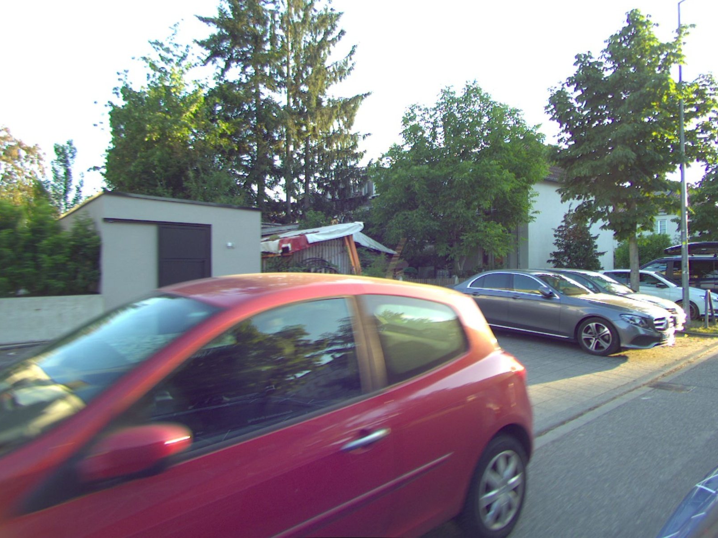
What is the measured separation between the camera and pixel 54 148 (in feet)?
53.4

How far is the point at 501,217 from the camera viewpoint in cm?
1958

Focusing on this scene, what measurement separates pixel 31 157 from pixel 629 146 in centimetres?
5656

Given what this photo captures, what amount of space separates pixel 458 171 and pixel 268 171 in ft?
40.1

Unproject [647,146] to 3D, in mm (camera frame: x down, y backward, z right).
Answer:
(-2889, -11006, 7071)

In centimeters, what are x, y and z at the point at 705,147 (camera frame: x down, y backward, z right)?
(-325, -1249, 962)

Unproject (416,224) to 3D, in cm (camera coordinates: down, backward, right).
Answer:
(-173, -1795, 232)

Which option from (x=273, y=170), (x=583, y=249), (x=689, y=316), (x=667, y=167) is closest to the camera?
(x=689, y=316)

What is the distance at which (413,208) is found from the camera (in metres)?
18.4

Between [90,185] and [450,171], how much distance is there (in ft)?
47.1

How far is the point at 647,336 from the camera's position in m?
7.67

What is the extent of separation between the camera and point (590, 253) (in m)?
20.9

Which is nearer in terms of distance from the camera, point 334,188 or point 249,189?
point 249,189

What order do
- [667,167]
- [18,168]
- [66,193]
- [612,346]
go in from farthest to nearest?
[18,168]
[66,193]
[667,167]
[612,346]

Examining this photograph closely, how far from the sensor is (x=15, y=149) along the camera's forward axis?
4607 cm

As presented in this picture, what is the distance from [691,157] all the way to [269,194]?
21.4 metres

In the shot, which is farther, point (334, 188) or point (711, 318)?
point (334, 188)

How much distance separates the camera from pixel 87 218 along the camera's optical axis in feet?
27.6

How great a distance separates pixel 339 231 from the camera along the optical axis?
14427mm

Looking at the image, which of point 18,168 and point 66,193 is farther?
point 18,168

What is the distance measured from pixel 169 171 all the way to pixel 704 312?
19.6 meters

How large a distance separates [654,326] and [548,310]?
172 centimetres

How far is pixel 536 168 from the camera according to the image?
2101cm
